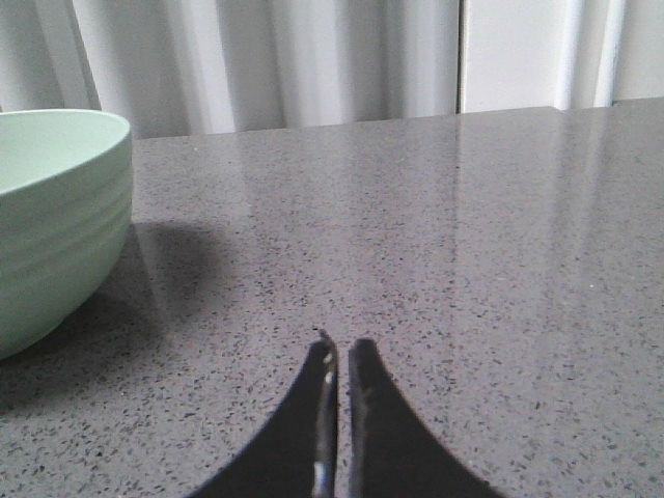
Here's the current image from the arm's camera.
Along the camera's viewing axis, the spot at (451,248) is 12.9 in out.
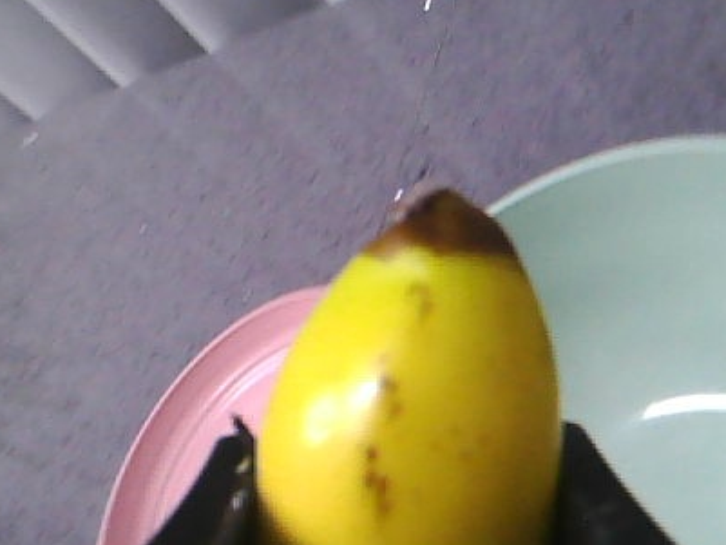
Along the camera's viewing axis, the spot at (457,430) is 3.7 in out.
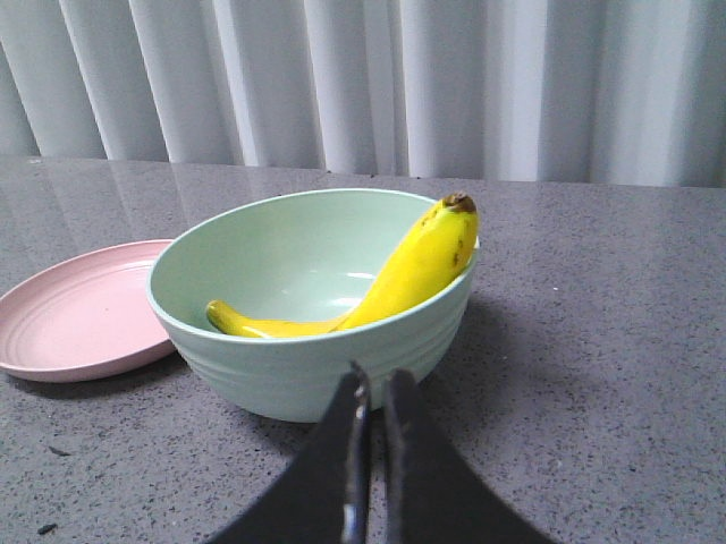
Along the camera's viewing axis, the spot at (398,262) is 11.7 in out.
